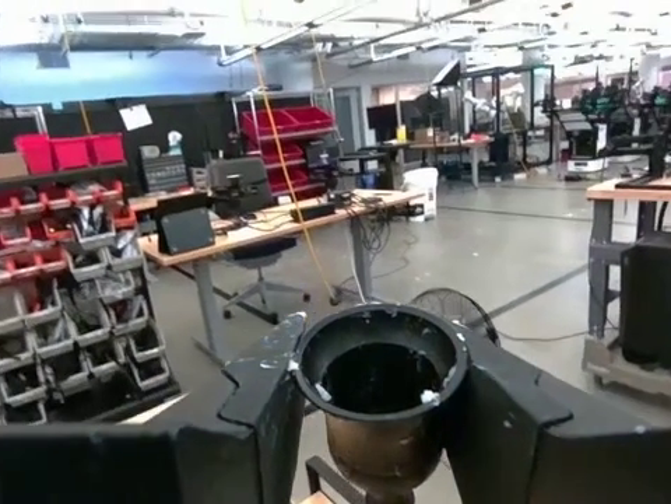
does the spot at (x=575, y=319) sit closer to the lens than the spot at (x=41, y=227) does
=> No
Of the two, the spot at (x=320, y=357) and the spot at (x=318, y=108), which is closest to the camera? Tell me briefly.
=> The closer one is the spot at (x=320, y=357).
how far apart the spot at (x=638, y=185) and the spot at (x=41, y=227)
(in metres) Tell me briefly.
=> Estimated: 2.70 metres.
